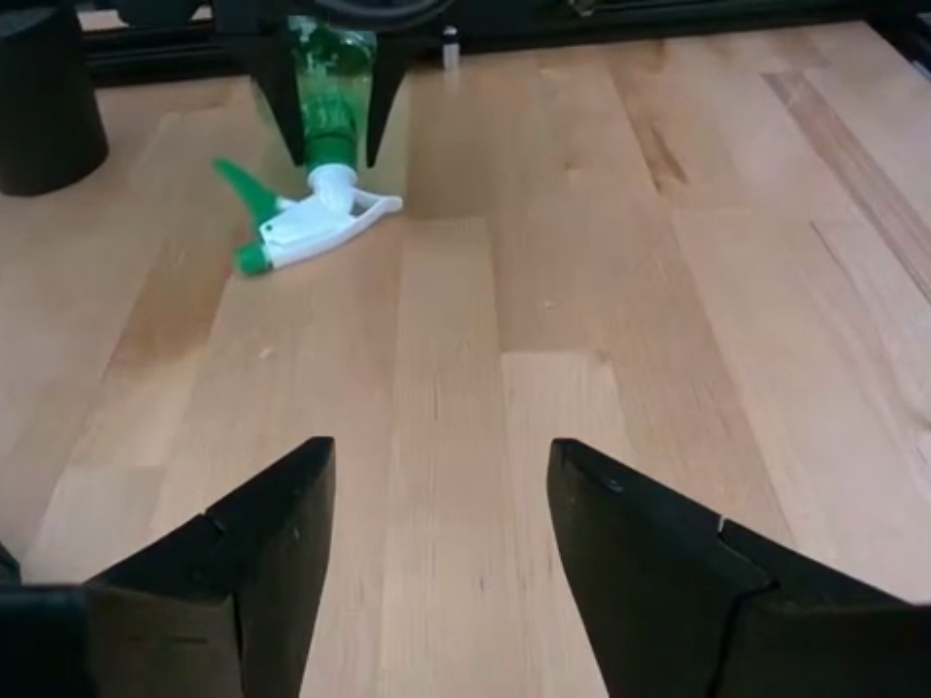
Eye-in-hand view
In this wrist-cam shot, should you move up or down to point straight at the black pot at (2, 94)?
Nudge it up.
From the fingertips, how far forward (along the gripper axis) is the black pot at (2, 94)? Report lengths in cm.
Close to 29.0cm.
How far to the side of the end effector does the black pot at (2, 94) lie? Report lengths in cm.
Just about 22.9cm to the left.
